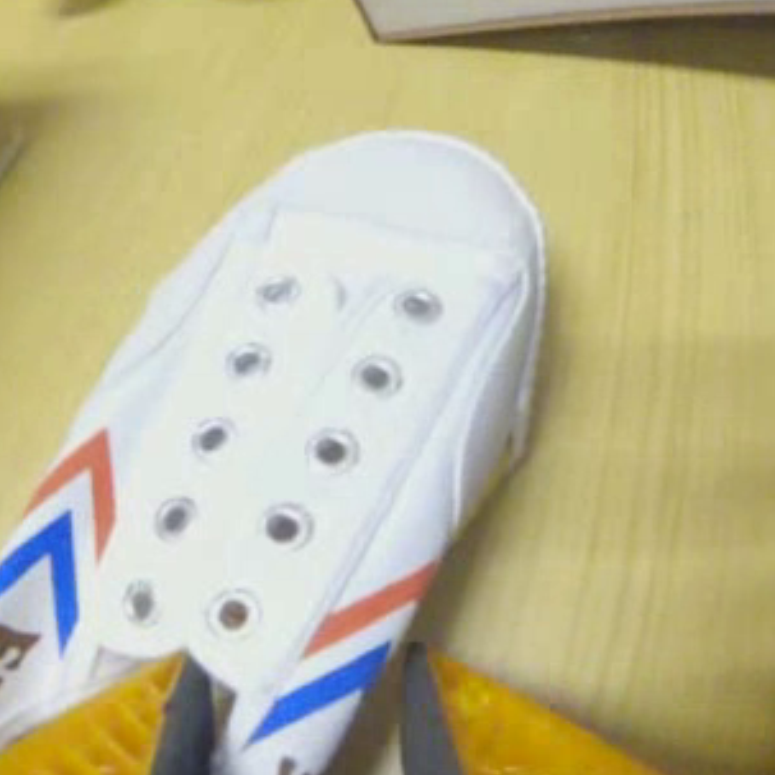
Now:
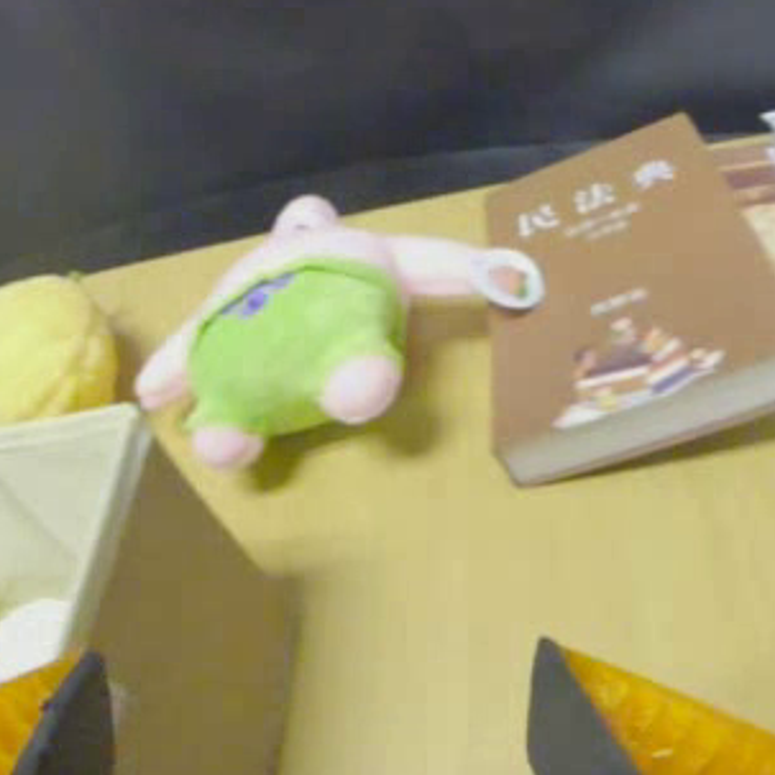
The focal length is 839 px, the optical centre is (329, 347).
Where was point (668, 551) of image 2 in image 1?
[557, 157]
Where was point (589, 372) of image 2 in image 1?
out of view
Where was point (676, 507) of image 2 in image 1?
[590, 107]
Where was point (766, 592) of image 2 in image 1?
[696, 249]
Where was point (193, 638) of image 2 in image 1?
out of view
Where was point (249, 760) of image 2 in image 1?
out of view
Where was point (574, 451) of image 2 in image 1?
out of view
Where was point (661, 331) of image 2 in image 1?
out of view
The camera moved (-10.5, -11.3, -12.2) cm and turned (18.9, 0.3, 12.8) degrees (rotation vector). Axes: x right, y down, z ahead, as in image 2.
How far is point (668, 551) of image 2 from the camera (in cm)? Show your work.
Match in image 1: (557, 157)
Lens distortion: too large to triangulate
Depth by eye ≈ 37.8 cm
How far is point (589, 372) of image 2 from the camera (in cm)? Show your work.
Match in image 1: out of view, so can't triangulate
Depth by eye ≈ 42.6 cm
